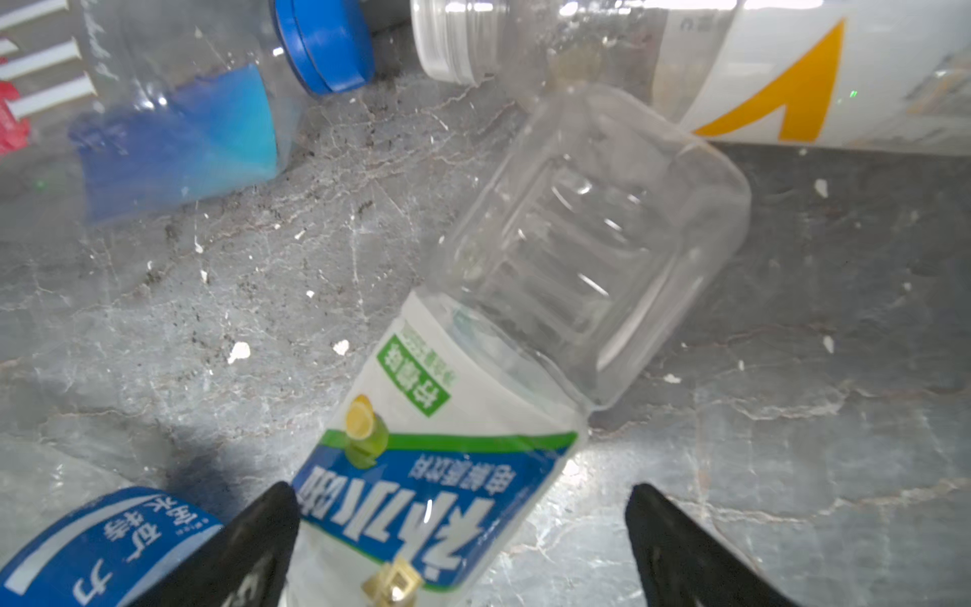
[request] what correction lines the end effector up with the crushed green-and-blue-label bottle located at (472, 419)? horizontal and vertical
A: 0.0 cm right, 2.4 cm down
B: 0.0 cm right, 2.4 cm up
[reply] B
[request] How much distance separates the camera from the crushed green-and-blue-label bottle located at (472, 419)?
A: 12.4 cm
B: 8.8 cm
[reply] B
